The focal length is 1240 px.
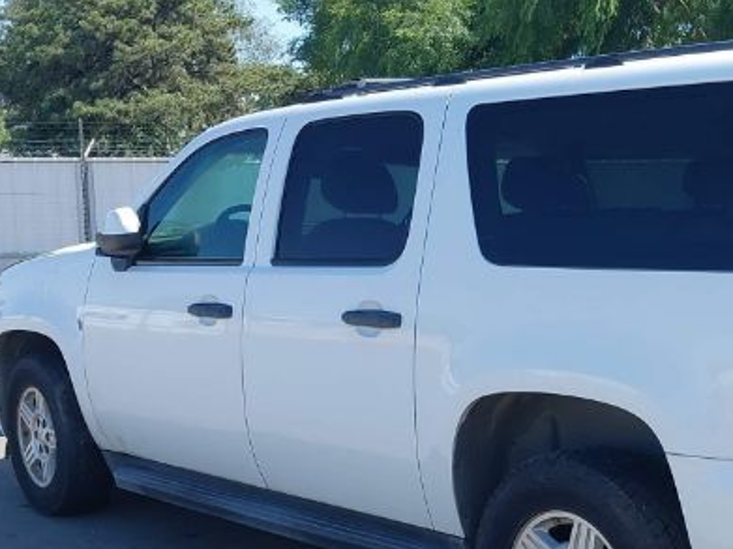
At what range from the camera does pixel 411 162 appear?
14.9 ft

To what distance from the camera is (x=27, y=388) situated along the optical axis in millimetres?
6676

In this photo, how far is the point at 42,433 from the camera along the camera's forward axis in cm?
668

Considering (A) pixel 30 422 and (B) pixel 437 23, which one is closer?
(A) pixel 30 422

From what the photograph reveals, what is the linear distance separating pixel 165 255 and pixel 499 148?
6.95 ft

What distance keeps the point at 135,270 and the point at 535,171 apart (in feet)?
7.93

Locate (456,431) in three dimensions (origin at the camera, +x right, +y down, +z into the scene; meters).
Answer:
(0.30, 0.53, 4.14)

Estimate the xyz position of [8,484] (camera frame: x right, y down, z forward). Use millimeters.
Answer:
(-2082, 1240, 7531)

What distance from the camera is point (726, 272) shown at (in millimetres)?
3376

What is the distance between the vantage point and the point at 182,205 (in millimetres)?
5852

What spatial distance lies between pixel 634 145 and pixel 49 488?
3.99 metres

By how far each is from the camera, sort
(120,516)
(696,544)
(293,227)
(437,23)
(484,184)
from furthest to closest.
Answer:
(437,23) → (120,516) → (293,227) → (484,184) → (696,544)

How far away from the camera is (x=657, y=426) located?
3453mm

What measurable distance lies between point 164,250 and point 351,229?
4.56ft

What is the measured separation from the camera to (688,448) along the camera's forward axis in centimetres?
338

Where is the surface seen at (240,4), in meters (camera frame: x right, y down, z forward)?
(-6.74, -14.78, 71.44)

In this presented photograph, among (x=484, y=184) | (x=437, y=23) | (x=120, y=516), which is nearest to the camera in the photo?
(x=484, y=184)

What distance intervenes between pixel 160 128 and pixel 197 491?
53069 millimetres

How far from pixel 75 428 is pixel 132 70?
55.3 meters

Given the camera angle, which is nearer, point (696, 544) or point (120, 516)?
point (696, 544)

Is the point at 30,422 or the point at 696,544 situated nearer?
the point at 696,544

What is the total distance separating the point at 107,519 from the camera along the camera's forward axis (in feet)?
21.6

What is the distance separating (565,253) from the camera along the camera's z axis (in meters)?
3.86
